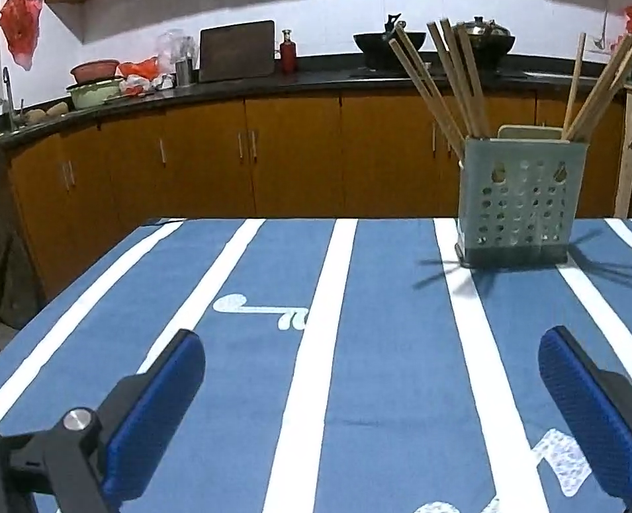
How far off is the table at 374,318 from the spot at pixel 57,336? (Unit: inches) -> ~12.8 inches
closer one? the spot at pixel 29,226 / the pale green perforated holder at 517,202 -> Pretty sure it's the pale green perforated holder at 517,202.
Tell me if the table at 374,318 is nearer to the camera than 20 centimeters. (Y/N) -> N
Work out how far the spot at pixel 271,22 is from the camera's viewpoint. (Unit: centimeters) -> Roughly 184.4 centimeters.
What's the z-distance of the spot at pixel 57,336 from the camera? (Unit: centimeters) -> Approximately 35.5 centimeters.
